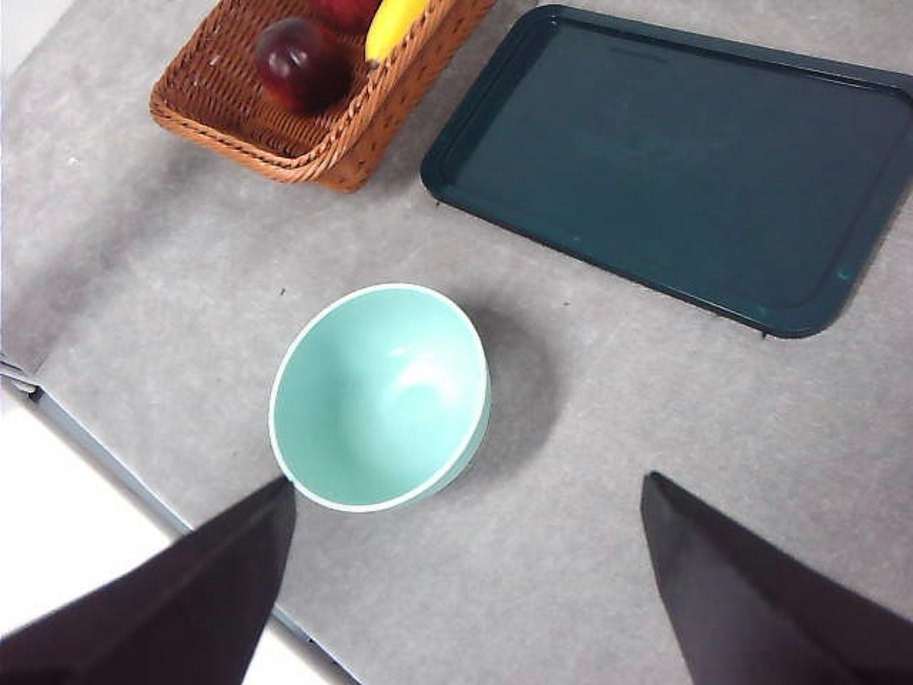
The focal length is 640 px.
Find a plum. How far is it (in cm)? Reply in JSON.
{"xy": [301, 64], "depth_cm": 44.1}
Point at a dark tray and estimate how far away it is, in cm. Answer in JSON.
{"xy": [671, 159], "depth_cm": 37.5}
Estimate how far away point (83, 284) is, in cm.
51.0
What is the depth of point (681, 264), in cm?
34.8
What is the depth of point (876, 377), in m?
0.299
